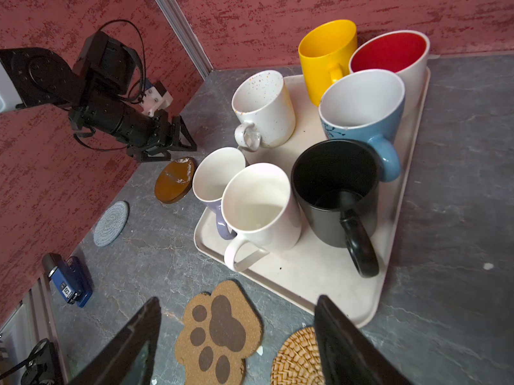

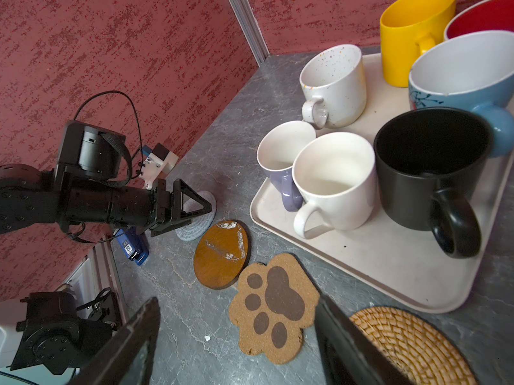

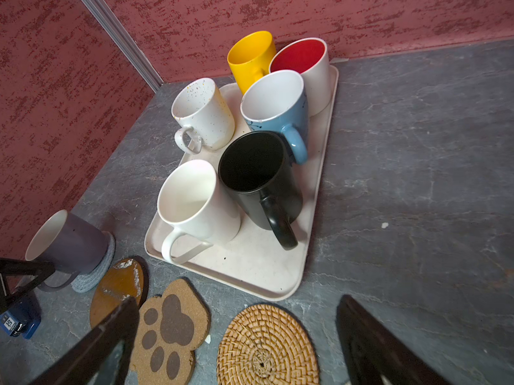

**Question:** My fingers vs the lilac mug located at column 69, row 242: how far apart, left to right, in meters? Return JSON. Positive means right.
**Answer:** {"right_m": -0.262}

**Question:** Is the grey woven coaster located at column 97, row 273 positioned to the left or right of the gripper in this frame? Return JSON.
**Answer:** {"result": "left"}

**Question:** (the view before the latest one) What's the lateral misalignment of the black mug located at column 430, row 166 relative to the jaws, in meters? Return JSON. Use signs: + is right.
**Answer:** {"right_m": 0.237}

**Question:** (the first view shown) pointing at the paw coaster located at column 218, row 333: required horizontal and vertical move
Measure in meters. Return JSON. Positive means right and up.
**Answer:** {"right_m": -0.018, "up_m": -0.198}

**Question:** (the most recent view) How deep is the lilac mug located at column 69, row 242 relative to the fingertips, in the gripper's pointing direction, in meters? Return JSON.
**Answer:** {"result_m": 0.214}

